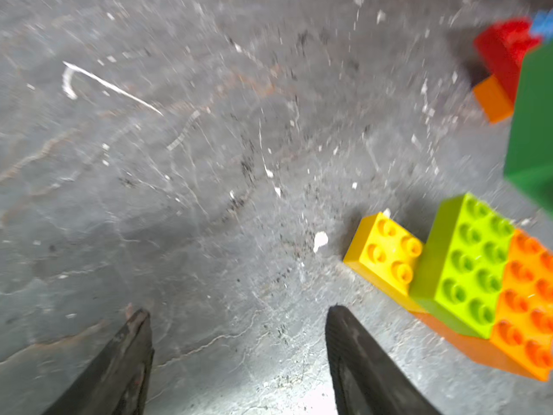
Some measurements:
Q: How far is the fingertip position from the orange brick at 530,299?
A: 171 mm
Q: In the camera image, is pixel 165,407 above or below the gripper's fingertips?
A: below
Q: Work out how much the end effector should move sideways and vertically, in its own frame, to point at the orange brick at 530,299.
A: right by 158 mm, down by 44 mm
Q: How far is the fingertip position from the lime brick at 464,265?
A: 131 mm
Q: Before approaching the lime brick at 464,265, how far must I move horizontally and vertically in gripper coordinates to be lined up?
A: right by 118 mm, down by 24 mm
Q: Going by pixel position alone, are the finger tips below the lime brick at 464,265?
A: yes
